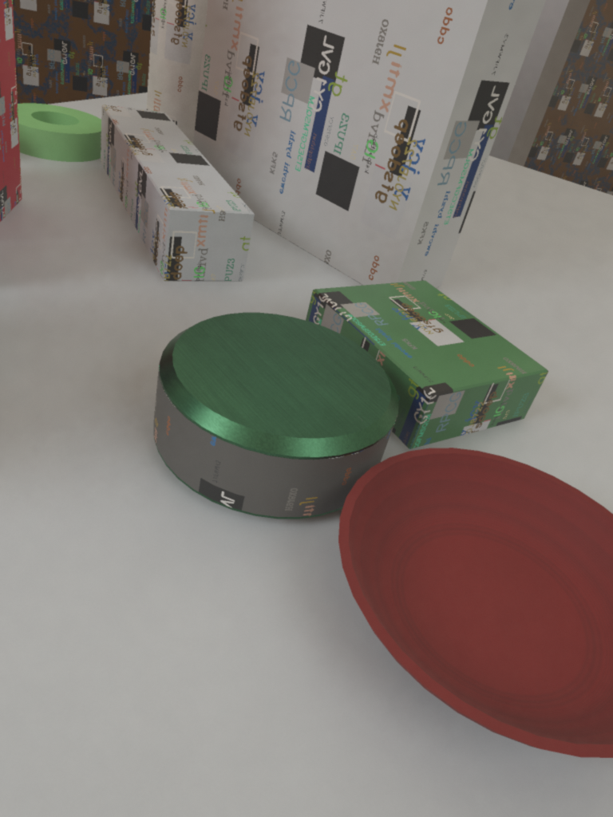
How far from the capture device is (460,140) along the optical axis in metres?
0.328

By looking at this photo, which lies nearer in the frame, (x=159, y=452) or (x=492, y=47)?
(x=159, y=452)

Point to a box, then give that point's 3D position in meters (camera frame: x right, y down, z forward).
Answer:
[175,197], at (-0.066, -0.106, 0.321)

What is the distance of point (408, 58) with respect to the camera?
31.7 cm

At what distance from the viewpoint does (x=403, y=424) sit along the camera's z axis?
0.258 m

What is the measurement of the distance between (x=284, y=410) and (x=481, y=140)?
226 mm

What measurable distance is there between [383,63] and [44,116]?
27.1 cm

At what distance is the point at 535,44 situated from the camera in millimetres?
1628

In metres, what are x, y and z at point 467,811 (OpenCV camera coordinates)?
(0.038, 0.095, 0.150)

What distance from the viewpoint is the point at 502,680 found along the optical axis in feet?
0.576

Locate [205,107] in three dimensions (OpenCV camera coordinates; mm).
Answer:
(-68, -202, 428)

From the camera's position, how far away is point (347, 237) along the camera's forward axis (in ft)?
1.236

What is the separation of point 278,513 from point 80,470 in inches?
2.65

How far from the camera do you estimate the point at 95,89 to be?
7.490 ft

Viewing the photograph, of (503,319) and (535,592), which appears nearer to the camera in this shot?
(535,592)

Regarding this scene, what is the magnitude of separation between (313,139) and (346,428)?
0.237 metres

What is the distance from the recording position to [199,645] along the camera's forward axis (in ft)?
0.555

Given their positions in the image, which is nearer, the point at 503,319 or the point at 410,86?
the point at 410,86
